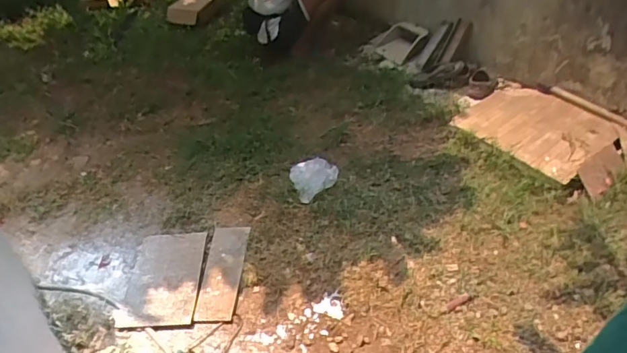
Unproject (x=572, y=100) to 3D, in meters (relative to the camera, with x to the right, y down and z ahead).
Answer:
(1.078, -0.314, 2.041)

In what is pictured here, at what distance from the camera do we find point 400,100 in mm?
2208

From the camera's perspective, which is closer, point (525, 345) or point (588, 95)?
point (525, 345)

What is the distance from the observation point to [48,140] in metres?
2.44

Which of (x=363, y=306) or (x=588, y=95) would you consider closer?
(x=363, y=306)

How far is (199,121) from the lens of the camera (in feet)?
8.12

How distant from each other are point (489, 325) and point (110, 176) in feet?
5.46

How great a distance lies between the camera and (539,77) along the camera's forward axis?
206.4 centimetres

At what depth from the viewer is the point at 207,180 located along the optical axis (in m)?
2.08

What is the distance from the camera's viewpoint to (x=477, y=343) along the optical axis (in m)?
1.43

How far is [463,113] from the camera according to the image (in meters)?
1.98

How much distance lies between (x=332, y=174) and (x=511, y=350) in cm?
86.8

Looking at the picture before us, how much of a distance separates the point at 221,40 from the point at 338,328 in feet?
6.10

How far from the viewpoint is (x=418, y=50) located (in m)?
2.13

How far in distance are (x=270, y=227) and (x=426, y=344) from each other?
701 mm

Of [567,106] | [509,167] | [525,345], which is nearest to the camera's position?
[525,345]

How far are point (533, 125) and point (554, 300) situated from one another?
2.396ft

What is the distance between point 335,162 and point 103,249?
96.9cm

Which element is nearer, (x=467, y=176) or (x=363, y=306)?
(x=363, y=306)

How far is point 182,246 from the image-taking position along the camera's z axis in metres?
1.88

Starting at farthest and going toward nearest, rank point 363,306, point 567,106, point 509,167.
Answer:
1. point 567,106
2. point 509,167
3. point 363,306

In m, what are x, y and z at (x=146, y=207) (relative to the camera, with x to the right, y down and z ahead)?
(-0.703, 0.129, 2.064)

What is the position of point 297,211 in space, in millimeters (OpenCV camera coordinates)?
(-60, 135, 1877)
